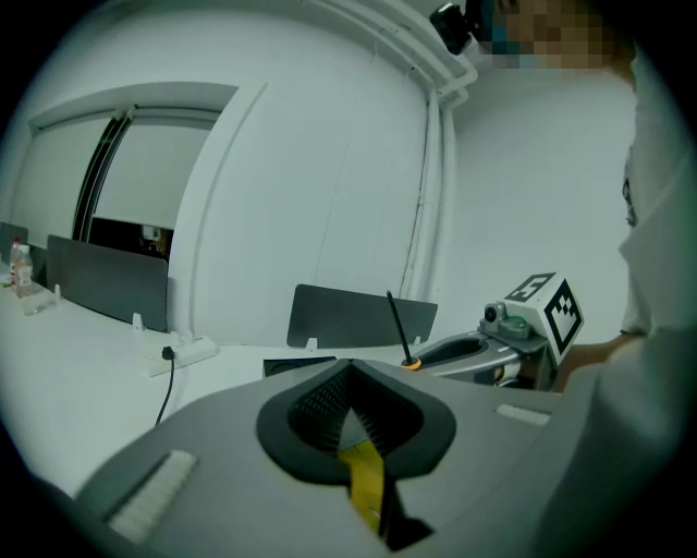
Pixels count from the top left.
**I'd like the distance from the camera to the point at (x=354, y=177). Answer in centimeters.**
70.4 centimeters

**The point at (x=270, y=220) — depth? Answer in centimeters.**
57.3 centimeters

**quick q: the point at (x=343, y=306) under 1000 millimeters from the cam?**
yes

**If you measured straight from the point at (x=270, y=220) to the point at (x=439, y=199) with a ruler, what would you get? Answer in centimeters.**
106.9 centimeters

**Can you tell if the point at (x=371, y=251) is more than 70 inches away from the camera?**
no

